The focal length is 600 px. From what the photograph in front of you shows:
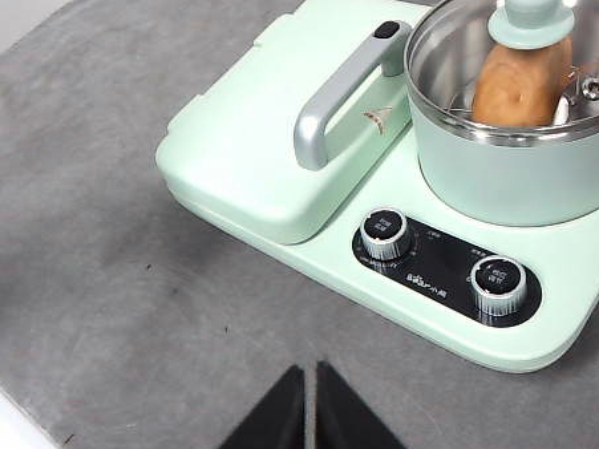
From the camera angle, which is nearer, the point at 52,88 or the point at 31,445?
the point at 31,445

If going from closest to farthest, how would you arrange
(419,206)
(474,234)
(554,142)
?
(554,142) → (474,234) → (419,206)

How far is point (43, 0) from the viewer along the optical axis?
1.497m

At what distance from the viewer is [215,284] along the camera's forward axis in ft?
1.678

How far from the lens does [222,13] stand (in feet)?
2.534

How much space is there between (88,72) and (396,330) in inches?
21.36

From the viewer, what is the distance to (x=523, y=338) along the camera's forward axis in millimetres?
357

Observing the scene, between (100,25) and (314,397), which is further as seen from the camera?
(100,25)

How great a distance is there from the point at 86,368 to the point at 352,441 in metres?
0.453

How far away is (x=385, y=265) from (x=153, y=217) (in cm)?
26.6

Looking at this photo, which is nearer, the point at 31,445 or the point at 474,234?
the point at 474,234

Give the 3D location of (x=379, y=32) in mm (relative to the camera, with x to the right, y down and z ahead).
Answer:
(60, -145, 457)

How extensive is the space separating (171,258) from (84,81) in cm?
33.6

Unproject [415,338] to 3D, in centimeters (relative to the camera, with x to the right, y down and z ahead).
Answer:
(8.5, 8.3, 43.5)

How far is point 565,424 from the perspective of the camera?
14.70 inches

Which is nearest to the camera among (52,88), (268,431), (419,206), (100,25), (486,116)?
(268,431)

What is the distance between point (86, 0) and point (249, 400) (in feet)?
2.276

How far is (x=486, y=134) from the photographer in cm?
34.9

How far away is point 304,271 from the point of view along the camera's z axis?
453 millimetres

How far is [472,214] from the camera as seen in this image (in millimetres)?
413

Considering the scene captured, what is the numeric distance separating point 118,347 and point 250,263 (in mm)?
129

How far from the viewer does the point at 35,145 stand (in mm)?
702

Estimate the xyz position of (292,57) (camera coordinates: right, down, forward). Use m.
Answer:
(-0.006, -0.145, 0.525)
